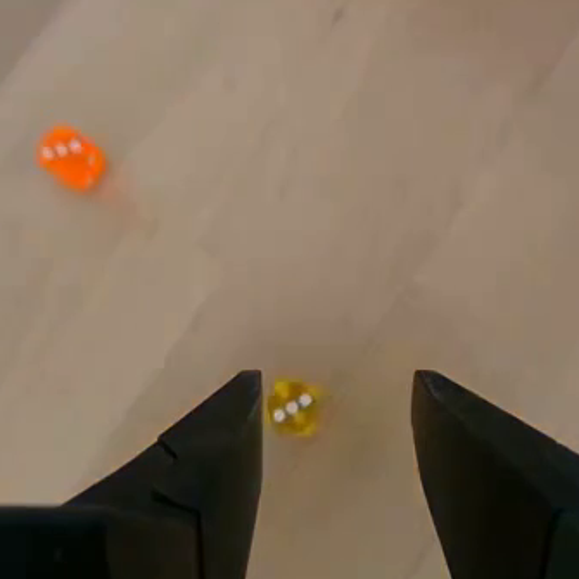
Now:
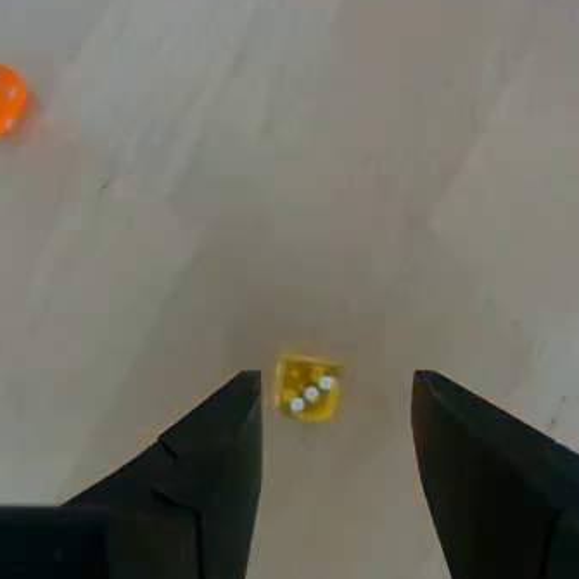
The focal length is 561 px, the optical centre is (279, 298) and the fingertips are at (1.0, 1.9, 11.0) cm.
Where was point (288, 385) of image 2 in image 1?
[273, 402]
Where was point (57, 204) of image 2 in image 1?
[111, 244]
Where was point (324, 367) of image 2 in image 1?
[311, 391]
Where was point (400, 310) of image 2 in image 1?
[380, 347]
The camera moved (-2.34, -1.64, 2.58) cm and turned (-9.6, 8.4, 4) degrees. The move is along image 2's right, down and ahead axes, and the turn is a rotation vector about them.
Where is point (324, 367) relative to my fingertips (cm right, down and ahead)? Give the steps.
Match in image 1: (311, 391)
Lens distortion: small
Without the rotation = (311, 391) rotated by (9.6, -8.4, -4) degrees = (232, 297)
Parallax in x = 232 - 324 = -92 px
Pixels from centre = 232 - 279 = -47 px
Depth = (focal length * move right - pixels from centre * move ahead) / parallax = (561 * (-2.34) - (-47) * 2.58) / (-92) = (-1312.74 - (-121.26)) / (-92) = -1191.48 / (-92) = 13.0 cm
Right of the camera = (x - centre x) * depth / focal length = (324 - 279) * 13.0 / 561 = 1.0 cm
Down from the camera = (y - centre y) * depth / focal length = (367 - 298) * 13.0 / 561 = 1.6 cm
From the fingertips = (right, down, depth) - fingertips = (1.0, 1.6, 13.0) - (1.0, 1.9, 11.0) = (0.0, -0.3, 2.0) cm
Would the fingertips close on that exact spot? no
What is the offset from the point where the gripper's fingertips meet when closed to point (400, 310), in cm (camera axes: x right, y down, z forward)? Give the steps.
Match in image 1: (380, 347)
Lens distortion: small
Without the rotation = (380, 347) rotated by (9.6, -8.4, -4) degrees = (296, 248)
Parallax in x = 296 - 400 = -104 px
Pixels from centre = 296 - 279 = 17 px
Depth = (focal length * move right - pixels from centre * move ahead) / parallax = (561 * (-2.34) - 17 * 2.58) / (-104) = (-1312.74 - 43.86) / (-104) = -1356.6 / (-104) = 13.0 cm
Right of the camera = (x - centre x) * depth / focal length = (400 - 279) * 13.0 / 561 = 2.8 cm
Down from the camera = (y - centre y) * depth / focal length = (310 - 298) * 13.0 / 561 = 0.3 cm
From the fingertips = (right, down, depth) - fingertips = (2.8, 0.3, 13.0) - (1.0, 1.9, 11.0) = (1.8, -1.6, 2.0) cm
Would the fingertips close on that exact spot? no
